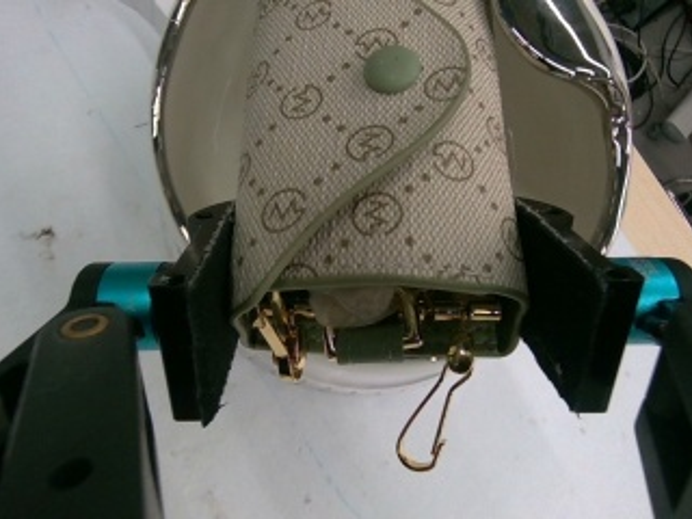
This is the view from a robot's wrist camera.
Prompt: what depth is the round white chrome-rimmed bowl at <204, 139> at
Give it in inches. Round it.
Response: 5 in from the camera.

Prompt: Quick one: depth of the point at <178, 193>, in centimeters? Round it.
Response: The camera is 11 cm from the point at <178, 193>.

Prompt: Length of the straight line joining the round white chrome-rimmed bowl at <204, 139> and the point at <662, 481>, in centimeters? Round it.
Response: I'd say 12 cm.

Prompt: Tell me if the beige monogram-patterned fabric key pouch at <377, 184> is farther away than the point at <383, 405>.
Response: No.

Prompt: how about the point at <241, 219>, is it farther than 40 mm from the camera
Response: Yes.

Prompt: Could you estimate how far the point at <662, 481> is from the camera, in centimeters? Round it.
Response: Looks like 7 cm.

